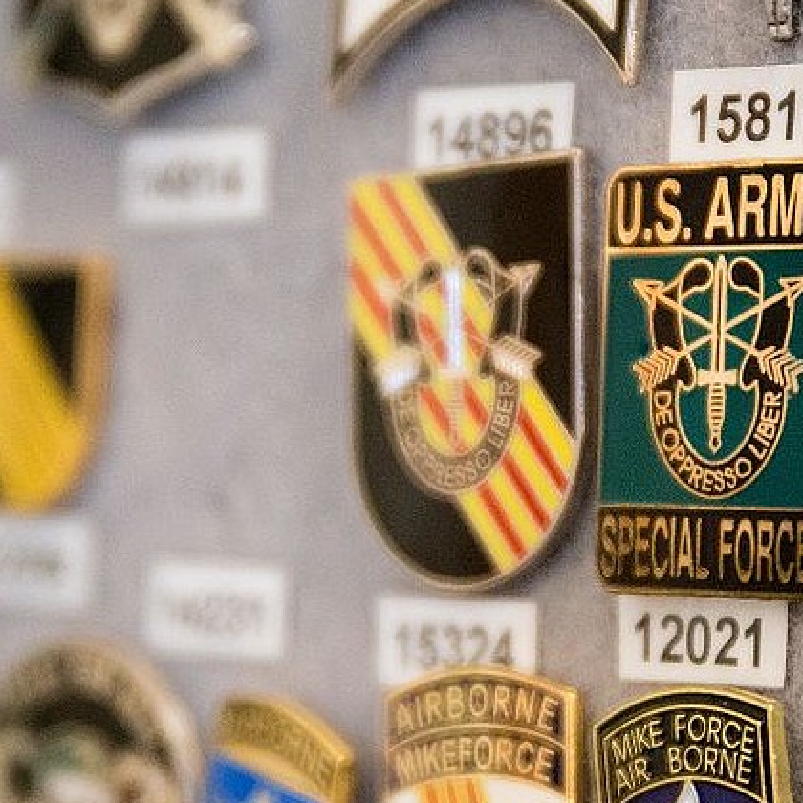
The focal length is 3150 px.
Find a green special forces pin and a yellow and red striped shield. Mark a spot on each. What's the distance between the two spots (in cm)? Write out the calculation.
Green special forces pin: pixel (729, 379), depth: about 19.3 cm
Yellow and red striped shield: pixel (469, 362), depth: about 20.5 cm
Gap across the image: about 1.6 cm
Depth gap = 20.5 - 19.3 = 1.2 cm
Distance = sqrt(gap across the image^2 + depth gap^2) = sqrt(1.6^2 + 1.2^2) = 2.0 cm
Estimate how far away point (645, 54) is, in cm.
20.0
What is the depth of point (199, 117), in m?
0.23
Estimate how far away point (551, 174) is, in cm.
20.1
